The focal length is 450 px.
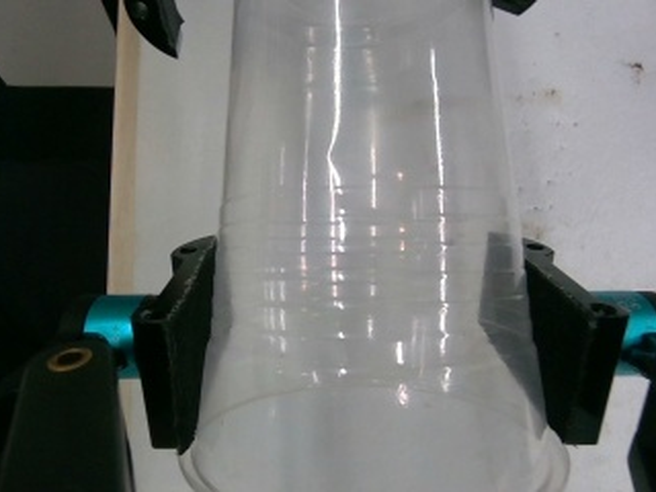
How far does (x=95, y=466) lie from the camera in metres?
0.05

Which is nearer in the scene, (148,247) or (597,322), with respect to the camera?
(597,322)

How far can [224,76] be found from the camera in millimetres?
223

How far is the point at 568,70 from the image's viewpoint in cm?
23.4

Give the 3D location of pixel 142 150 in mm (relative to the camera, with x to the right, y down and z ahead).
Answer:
(-89, -46, 209)

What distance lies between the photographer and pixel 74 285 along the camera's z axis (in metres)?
0.29

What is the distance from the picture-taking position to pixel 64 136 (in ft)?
1.09

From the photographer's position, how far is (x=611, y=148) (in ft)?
0.73

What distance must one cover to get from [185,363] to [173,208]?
13.6 centimetres

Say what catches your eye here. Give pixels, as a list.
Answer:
- cup (372,255)

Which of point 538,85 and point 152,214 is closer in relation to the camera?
point 152,214

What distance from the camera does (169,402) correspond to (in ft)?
0.25

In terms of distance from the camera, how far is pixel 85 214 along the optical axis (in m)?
0.30

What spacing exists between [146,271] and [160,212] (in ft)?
0.09

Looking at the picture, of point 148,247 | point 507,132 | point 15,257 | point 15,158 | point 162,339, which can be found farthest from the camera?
point 15,158

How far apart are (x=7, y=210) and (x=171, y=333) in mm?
301

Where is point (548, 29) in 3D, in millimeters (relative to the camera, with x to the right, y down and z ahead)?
(118, -116, 242)

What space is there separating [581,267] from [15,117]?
1.298ft
